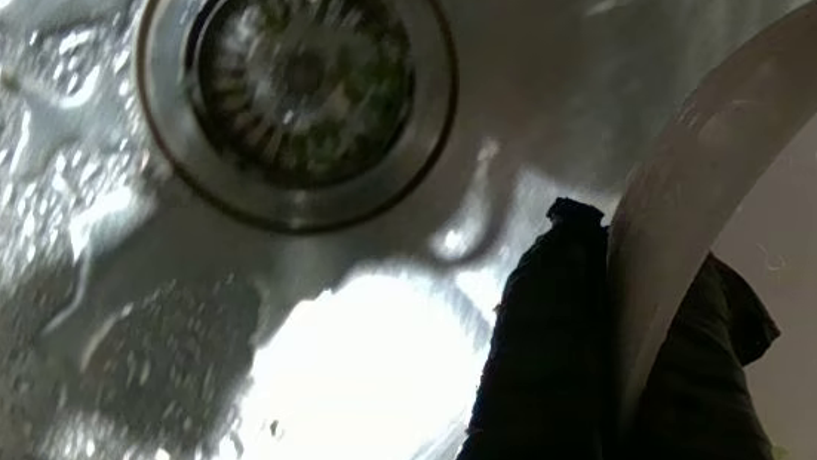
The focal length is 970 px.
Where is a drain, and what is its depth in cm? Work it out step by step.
Pixel: (292, 34)
Edges: (138, 74), (451, 74)
Size in pixels = 451 - 138 = 313 px
True size ≈ 11.6 cm
Distance from the camera = focal length * true size / size in pixels = 970 * 11.6 / 313 = 35.9 cm
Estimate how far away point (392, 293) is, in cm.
39.3
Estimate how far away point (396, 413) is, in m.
0.406
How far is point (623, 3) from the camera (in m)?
0.377
